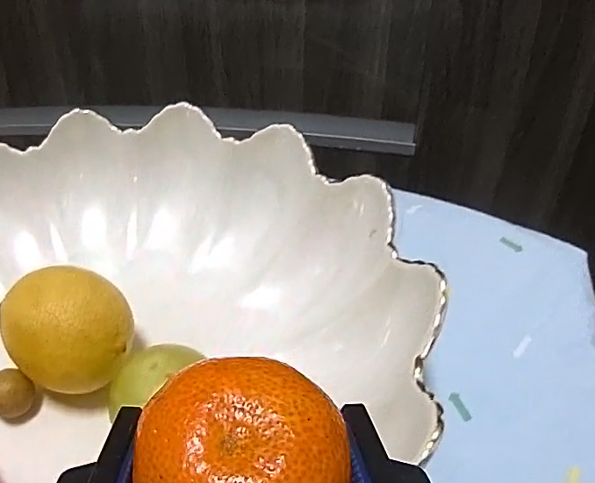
Input: Now find how far the spot at pixel (282,232) is from the spot at pixel (351,409). [cm] Roughly is fine.
Output: ~17 centimetres
Input: Between the spot at pixel (374,185) and the spot at pixel (34,120), how far is it (cm)? Roughly is fine.
Output: ~48 centimetres
Input: distance from camera to the spot at pixel (73,444) (cm)? Roughly is fine.
Output: ~21 centimetres
Input: What depth does the camera see the spot at pixel (282,232) at (cm)? Roughly is fine.
Output: ~27 centimetres
Input: Compute the depth of the spot at pixel (34,120) in camera coordinates. [cm] Roughly is fine.
Output: ~56 centimetres
Input: If I'm looking through this camera, how far away is the spot at pixel (351,409) (cm)? Roughly is fine.
Output: ~11 centimetres
Input: Is the spot at pixel (111,145) more distant from the camera than 15 centimetres? Reply YES or NO.
Output: YES
